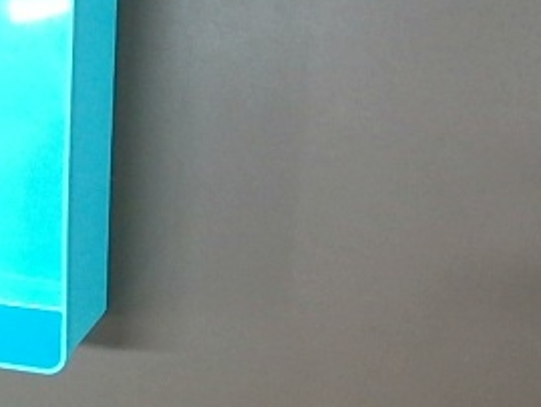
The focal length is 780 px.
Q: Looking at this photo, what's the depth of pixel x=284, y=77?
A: 623 millimetres from the camera.
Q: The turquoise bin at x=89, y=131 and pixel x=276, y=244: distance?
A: Just about 168 millimetres.
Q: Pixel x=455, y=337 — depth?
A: Pixel x=455, y=337 sits about 634 millimetres away.
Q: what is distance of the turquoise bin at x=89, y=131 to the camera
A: Approximately 602 millimetres.
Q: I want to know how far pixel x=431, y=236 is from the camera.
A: Depth: 623 millimetres.
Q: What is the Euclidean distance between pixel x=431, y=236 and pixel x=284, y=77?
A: The distance is about 172 millimetres.
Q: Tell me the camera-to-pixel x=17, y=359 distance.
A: Approximately 604 millimetres.
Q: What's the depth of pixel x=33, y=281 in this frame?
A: Roughly 692 millimetres.
